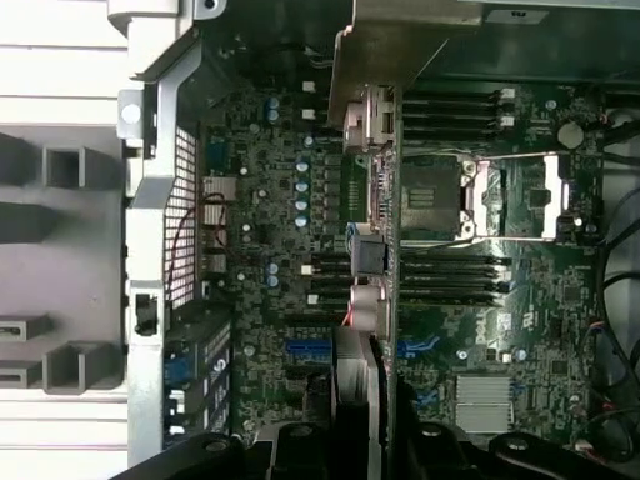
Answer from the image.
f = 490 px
(1) Give the depth of the surface at column 140, row 193 relative to the camera. Give it in centimetres. A rough figure will do. Answer in JSON.
Solution: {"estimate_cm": 24}
(2) how far is the surface at column 620, row 261 from the surface at column 218, row 268 in real life
Give it in centimetres. A rough figure will do. Answer in JSON.
Solution: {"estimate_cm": 32}
(3) What's the camera depth reading for the surface at column 501, row 219 (centimetres)? A rough figure will do. Answer in JSON.
Solution: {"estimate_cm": 37}
(4) Please determine how far apart the surface at column 140, row 193 and the surface at column 576, row 153 are. Give it in centimetres. A rough figure will do. Answer in JSON.
Solution: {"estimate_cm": 32}
(5) Distance from camera: which is greater, the surface at column 576, row 153 or the surface at column 185, row 329? Answer in JSON.
Solution: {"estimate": "surface at column 576, row 153"}
